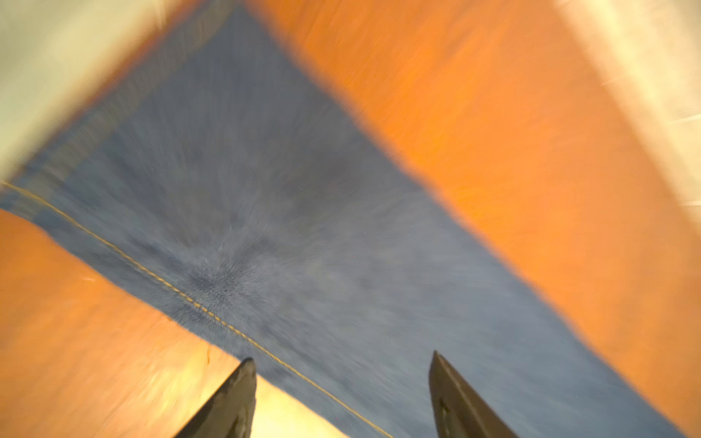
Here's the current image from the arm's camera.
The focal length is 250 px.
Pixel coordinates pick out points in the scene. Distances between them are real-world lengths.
<question>I want to know how far the point at (624, 415) is from the point at (409, 323).</question>
<answer>12.4 inches</answer>
<question>how far the point at (499, 392) from the point at (433, 390)</question>
<answer>7.4 inches</answer>
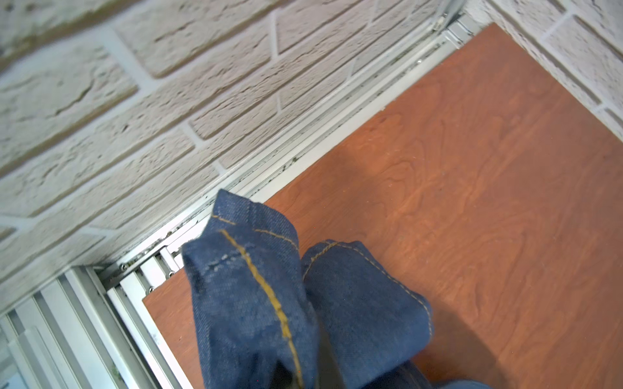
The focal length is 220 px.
<question>I want to know how far the point at (428, 284) is from the point at (556, 97).</question>
<answer>15.2 inches</answer>
<question>how far the point at (560, 273) from the point at (331, 214)</question>
<answer>13.2 inches</answer>
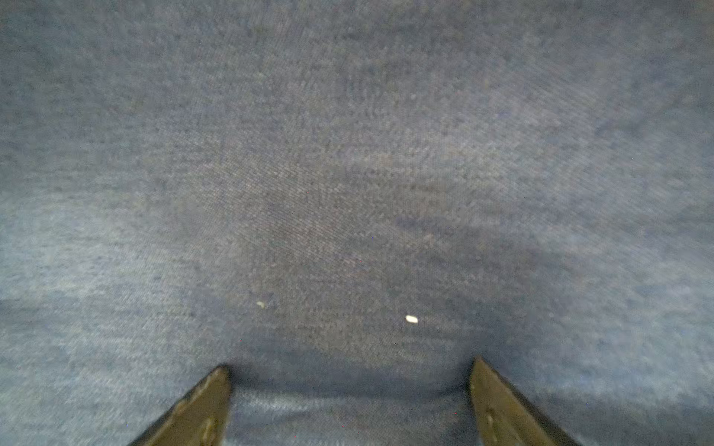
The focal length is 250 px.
<question>I want to know how far the point at (645, 13) is from the point at (313, 391).</question>
<answer>6.2 inches</answer>
<question>how far the point at (133, 366) from the point at (292, 409)</question>
<answer>2.5 inches</answer>
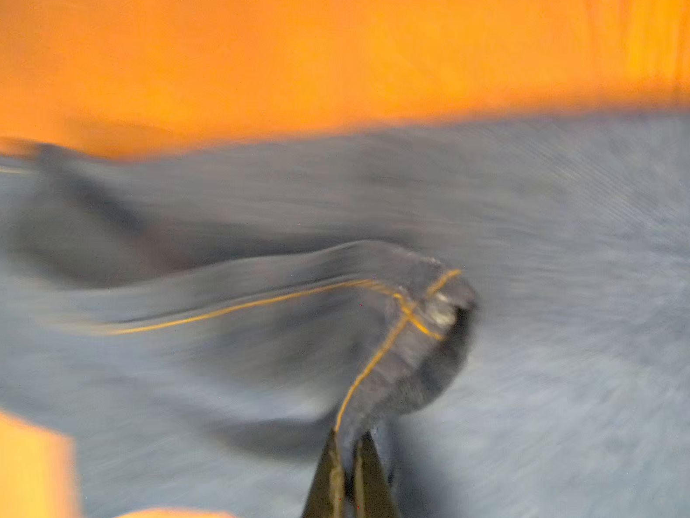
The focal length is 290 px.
<question>I want to know how far the point at (229, 29) is from the point at (380, 110).</question>
<answer>2.5 inches</answer>
<question>how far the point at (471, 105) from the point at (681, 228)</question>
<answer>2.8 inches</answer>
